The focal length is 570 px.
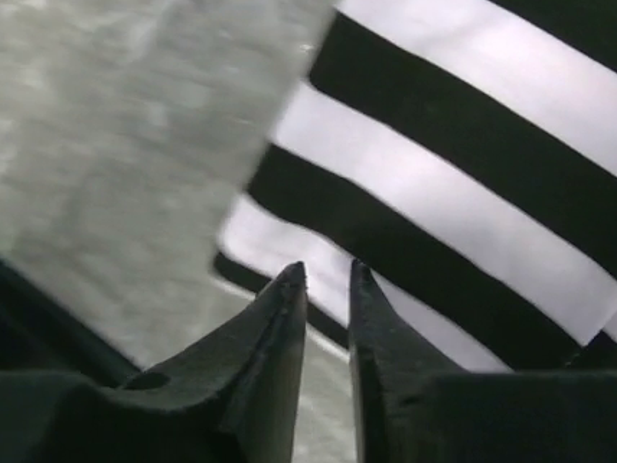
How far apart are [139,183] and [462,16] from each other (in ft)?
0.415

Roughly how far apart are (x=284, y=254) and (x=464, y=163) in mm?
63

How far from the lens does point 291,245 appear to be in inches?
6.89

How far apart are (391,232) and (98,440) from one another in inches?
4.95

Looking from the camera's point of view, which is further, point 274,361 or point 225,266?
point 225,266

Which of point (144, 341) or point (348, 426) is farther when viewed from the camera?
point (144, 341)

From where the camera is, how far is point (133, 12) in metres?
0.184

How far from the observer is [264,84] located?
0.551 ft

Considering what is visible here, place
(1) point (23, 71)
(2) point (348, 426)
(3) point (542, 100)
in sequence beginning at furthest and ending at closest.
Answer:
1. (1) point (23, 71)
2. (2) point (348, 426)
3. (3) point (542, 100)

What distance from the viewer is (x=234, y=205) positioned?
18.7 centimetres

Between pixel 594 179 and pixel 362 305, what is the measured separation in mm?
65

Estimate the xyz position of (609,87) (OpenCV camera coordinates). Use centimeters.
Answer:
(6.8, -3.3, 12.2)

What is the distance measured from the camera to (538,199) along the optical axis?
136mm

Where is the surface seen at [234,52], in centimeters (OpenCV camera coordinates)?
(-2.2, -5.4, 17.0)

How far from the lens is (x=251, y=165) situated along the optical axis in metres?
0.179

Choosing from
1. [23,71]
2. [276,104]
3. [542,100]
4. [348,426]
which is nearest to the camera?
[542,100]

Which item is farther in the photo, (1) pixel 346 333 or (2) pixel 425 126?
(1) pixel 346 333

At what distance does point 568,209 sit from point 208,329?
0.435ft

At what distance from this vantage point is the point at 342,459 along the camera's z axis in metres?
0.198

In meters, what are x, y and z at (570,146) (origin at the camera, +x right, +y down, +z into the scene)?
(0.062, -0.020, 0.129)

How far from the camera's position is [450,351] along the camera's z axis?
15.8cm

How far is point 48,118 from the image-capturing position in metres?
0.219

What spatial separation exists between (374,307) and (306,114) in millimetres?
72
